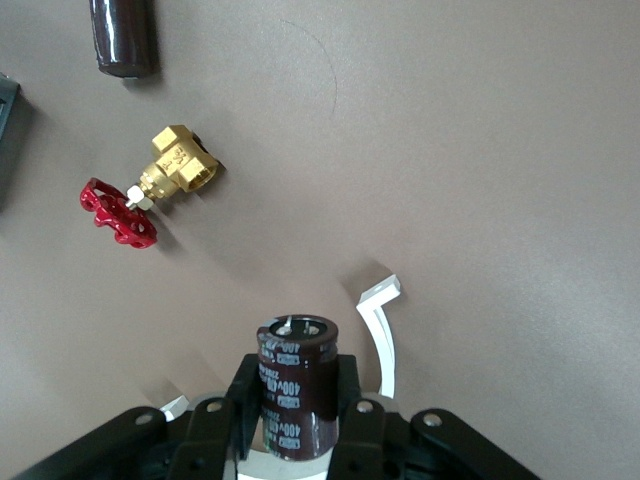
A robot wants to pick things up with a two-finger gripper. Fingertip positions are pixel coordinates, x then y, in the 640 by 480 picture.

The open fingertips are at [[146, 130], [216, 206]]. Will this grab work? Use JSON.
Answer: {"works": true}

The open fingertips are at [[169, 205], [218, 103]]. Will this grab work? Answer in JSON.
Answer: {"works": false, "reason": "finger_hits_object"}

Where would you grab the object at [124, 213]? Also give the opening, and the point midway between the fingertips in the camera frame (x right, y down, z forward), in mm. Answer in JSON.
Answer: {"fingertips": [[102, 165], [171, 246]], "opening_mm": 68, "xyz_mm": [-117, -24, 242]}

